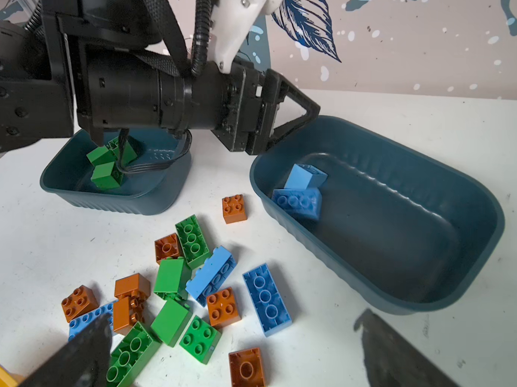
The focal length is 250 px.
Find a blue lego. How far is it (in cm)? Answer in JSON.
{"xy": [274, 318], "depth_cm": 26.4}
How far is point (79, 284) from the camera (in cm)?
36.4
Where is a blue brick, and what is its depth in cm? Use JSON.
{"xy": [209, 277], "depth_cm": 29.5}
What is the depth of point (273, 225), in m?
0.354
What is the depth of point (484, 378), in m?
0.221
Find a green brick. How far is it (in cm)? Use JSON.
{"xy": [202, 336], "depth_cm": 27.0}
